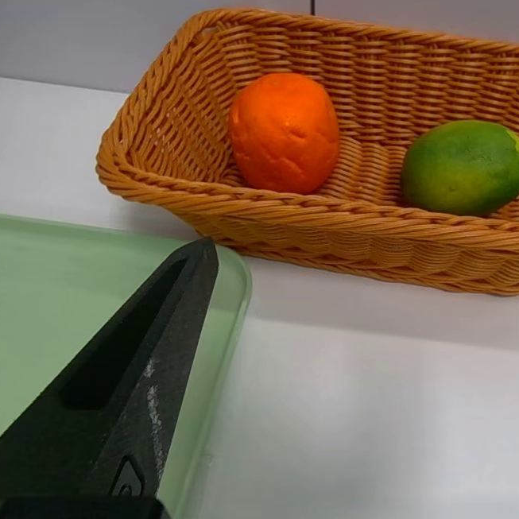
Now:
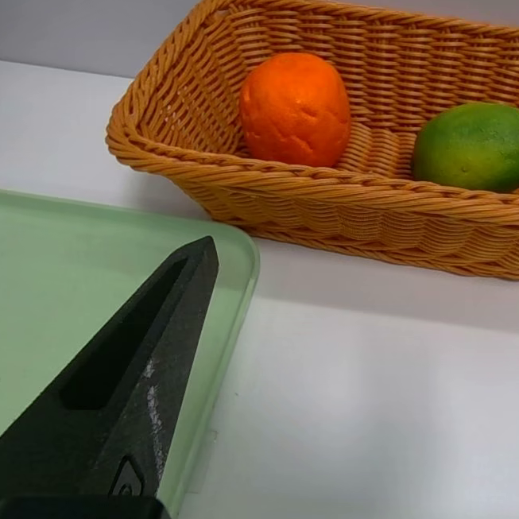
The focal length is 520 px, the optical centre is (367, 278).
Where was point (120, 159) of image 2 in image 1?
[111, 189]
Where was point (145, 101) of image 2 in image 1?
[135, 127]
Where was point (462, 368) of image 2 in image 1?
[452, 385]
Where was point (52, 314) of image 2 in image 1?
[47, 339]
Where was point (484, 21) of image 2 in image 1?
[471, 36]
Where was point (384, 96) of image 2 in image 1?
[373, 111]
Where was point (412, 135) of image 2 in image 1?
[402, 149]
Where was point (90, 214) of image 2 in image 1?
[82, 236]
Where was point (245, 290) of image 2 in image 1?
[238, 311]
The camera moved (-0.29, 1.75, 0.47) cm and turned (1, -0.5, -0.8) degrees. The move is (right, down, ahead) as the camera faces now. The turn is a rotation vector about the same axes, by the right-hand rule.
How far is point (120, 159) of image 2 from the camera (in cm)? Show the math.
Same point in image 1: (111, 189)
Lens distortion: small
Without the rotation = (111, 189) rotated by (-1, 0.5, 0.8) degrees = (119, 195)
Shift in y = 195 - 159 = 36 px
Pixels from centre = 195 - 278 = -83 px
Depth = (focal length * move down - pixels from centre * move ahead) / shift = (520 * 1.75 - (-83) * 0.47) / 36 = (910 - (-39.01)) / 36 = 949.01 / 36 = 26.4 cm
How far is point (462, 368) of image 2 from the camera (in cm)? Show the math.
Same point in image 1: (452, 385)
Lens distortion: small
Without the rotation = (452, 385) rotated by (-1, 0.5, 0.8) degrees = (455, 396)
Shift in y = 396 - 368 = 28 px
Pixels from centre = 396 - 278 = 118 px
Depth = (focal length * move down - pixels from centre * move ahead) / shift = (520 * 1.75 - 118 * 0.47) / 28 = (910 - 55.46) / 28 = 854.54 / 28 = 30.5 cm
